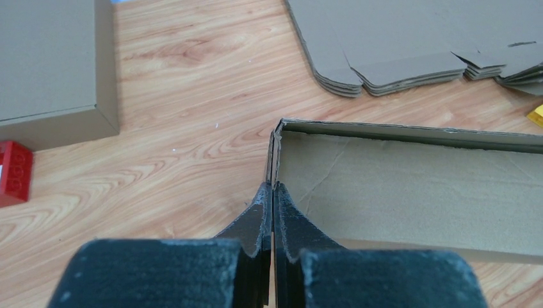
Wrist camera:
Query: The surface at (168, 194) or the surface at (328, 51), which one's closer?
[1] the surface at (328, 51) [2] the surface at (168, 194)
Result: 2
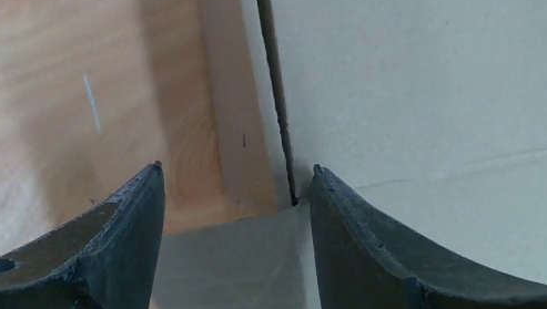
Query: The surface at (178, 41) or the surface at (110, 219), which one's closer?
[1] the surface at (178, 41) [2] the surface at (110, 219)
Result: 2
